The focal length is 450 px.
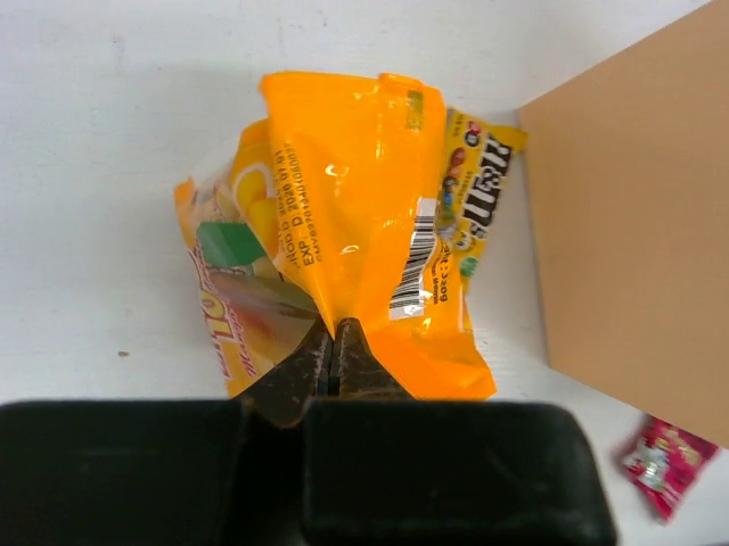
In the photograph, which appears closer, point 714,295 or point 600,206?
point 714,295

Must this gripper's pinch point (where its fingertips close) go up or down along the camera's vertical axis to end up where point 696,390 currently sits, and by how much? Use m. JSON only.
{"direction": "down", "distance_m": 0.035}

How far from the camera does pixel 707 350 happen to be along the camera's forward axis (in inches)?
7.70

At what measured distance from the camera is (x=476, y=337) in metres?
0.351

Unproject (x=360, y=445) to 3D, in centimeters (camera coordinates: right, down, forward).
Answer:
(0.0, 1.2, 3.2)

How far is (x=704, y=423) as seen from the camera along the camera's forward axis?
20.0 cm

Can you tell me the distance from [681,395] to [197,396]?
0.290 metres

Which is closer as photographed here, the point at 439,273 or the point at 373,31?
the point at 439,273

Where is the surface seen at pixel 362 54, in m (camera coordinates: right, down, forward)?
(0.005, -0.162, 0.322)

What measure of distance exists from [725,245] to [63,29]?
0.391m

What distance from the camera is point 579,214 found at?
0.935 feet

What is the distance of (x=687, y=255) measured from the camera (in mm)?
205

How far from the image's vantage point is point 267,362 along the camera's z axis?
16.0 centimetres

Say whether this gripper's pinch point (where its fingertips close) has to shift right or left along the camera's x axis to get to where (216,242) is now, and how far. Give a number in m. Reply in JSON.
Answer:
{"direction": "left", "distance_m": 0.046}

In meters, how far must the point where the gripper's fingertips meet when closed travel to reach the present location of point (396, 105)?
0.077

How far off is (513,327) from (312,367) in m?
0.293

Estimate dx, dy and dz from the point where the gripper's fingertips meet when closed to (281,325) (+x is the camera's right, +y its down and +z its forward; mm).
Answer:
(-20, 0, 4)

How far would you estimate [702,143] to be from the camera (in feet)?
0.659

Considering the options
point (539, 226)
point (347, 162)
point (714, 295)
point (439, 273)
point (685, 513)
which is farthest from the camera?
point (685, 513)

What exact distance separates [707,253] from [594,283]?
0.245 feet

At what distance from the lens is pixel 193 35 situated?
0.302m

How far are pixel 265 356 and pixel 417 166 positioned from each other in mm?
86

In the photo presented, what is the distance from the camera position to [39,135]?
290 mm

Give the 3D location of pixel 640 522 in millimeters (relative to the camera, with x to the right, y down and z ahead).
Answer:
(251, 216, 389)

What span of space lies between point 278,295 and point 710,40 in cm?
22.7

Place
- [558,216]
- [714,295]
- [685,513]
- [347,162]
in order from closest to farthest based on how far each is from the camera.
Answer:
1. [347,162]
2. [714,295]
3. [558,216]
4. [685,513]

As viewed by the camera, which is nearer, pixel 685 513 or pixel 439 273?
pixel 439 273
